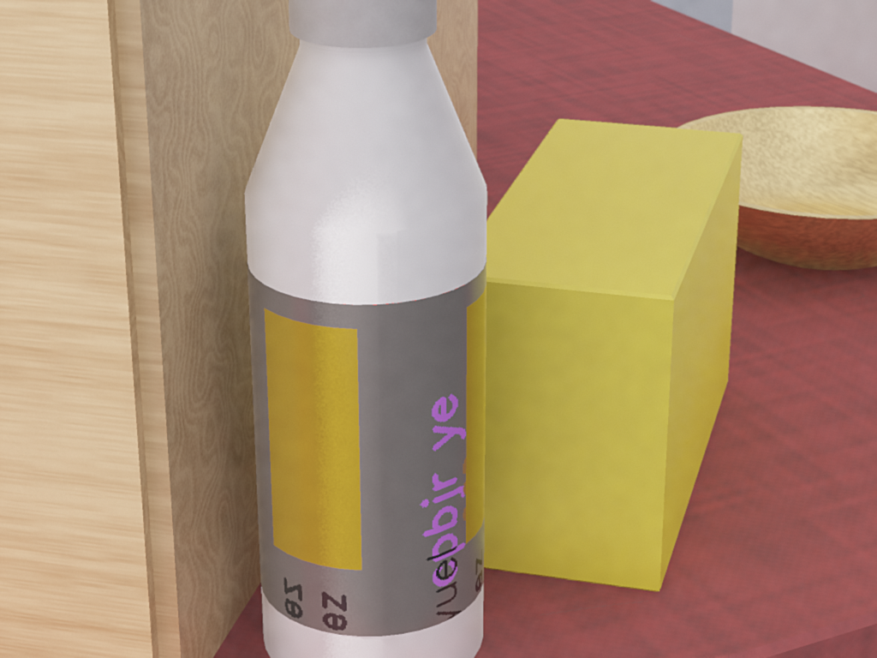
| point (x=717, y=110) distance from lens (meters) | 0.831 |
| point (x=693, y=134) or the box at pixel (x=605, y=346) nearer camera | box at pixel (x=605, y=346) |
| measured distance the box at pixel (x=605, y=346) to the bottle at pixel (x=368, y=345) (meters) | 0.073 |
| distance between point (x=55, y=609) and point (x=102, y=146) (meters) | 0.108 |
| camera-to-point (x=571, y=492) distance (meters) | 0.475 |
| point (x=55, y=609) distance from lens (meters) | 0.432 |
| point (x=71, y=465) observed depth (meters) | 0.416 |
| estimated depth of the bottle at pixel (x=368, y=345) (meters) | 0.407 |
